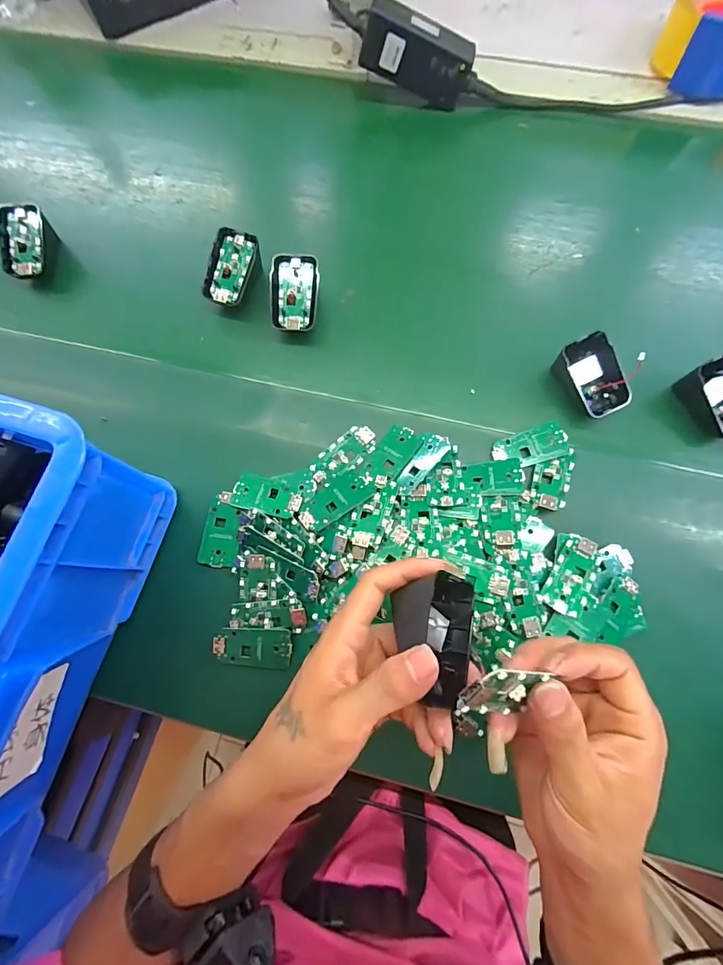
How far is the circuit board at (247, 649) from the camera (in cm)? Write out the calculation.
Endpoints: (211, 648), (292, 649)
Physical size ≈ 6.6 cm
Size in the image = √((292 − 211)² + (649 − 648)²) = 81 px
Focal length ≈ 420 px
Depth = focal length × physical size ÷ size in the image = 420 × 6.6 ÷ 81 = 34.2 cm
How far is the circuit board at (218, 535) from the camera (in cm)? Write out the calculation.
Endpoints: (227, 494), (211, 567)
Physical size ≈ 6.5 cm
Size in the image = √((227 − 211)² + (567 − 494)²) = 75 px
Depth = focal length × physical size ÷ size in the image = 420 × 6.5 ÷ 75 = 36.4 cm
